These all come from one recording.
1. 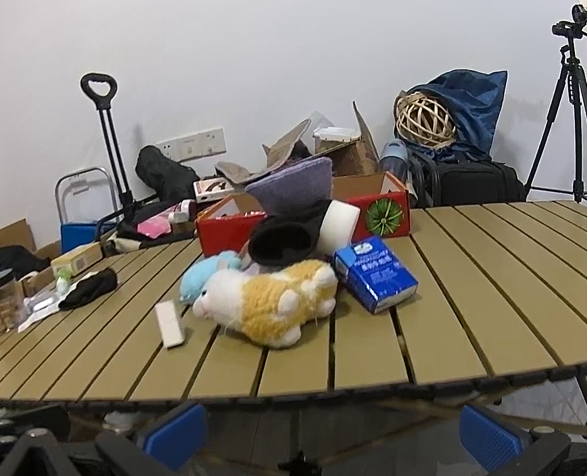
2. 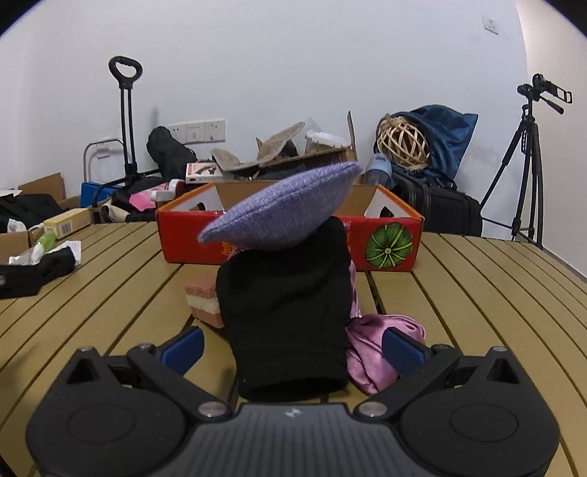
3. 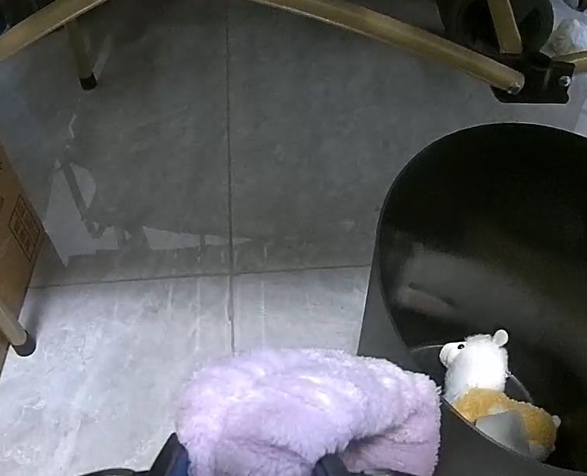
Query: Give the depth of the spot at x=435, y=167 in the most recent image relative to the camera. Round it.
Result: The depth of the spot at x=435, y=167 in the most recent image is 34 cm.
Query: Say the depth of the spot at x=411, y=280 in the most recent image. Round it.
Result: The camera sees the spot at x=411, y=280 in the most recent image at a depth of 43 cm.
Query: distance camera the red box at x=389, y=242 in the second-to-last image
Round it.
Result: The distance between the lens and the red box at x=389, y=242 in the second-to-last image is 31 cm.
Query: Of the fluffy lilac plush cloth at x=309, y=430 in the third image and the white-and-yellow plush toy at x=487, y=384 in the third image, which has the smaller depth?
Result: Of the fluffy lilac plush cloth at x=309, y=430 in the third image and the white-and-yellow plush toy at x=487, y=384 in the third image, the shallower in depth is the fluffy lilac plush cloth.
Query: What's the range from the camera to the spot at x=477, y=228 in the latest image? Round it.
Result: In camera coordinates, the spot at x=477, y=228 in the latest image has a depth of 41 cm.
